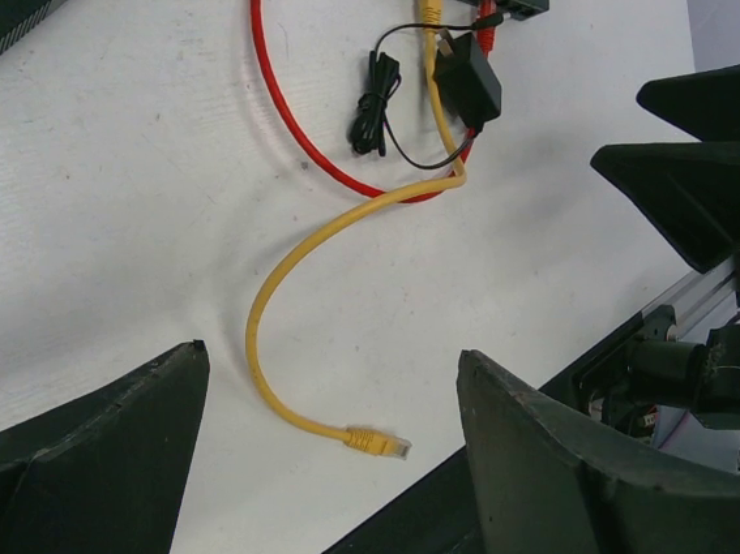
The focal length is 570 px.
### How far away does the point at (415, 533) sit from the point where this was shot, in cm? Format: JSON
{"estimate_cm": 37.9}

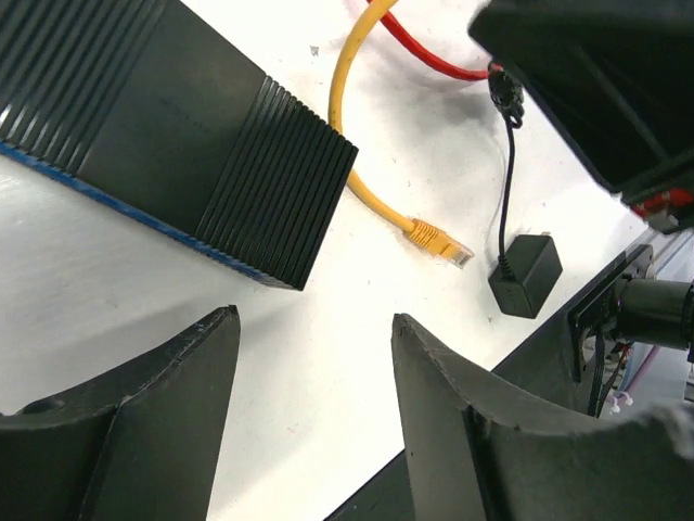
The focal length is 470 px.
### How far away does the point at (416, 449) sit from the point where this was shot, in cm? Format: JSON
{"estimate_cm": 10.4}

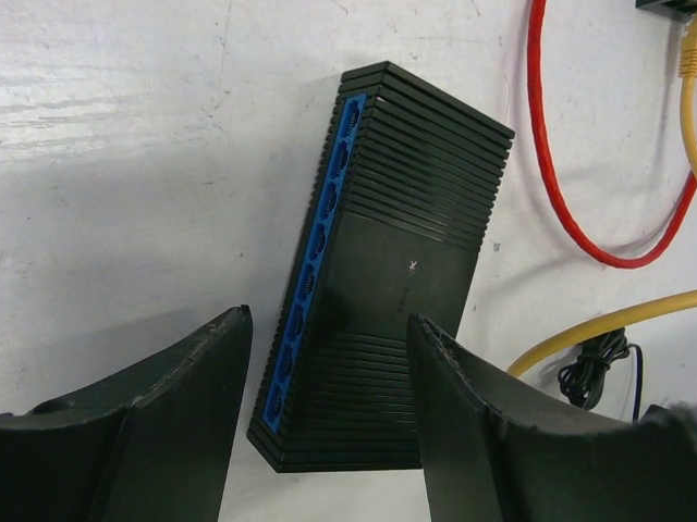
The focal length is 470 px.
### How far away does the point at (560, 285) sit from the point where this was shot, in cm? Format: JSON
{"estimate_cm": 25.9}

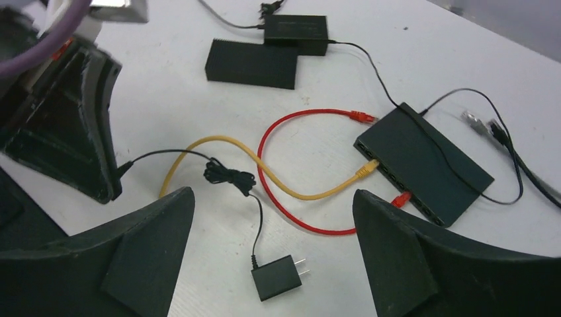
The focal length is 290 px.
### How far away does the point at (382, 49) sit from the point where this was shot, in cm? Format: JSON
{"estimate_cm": 49.8}

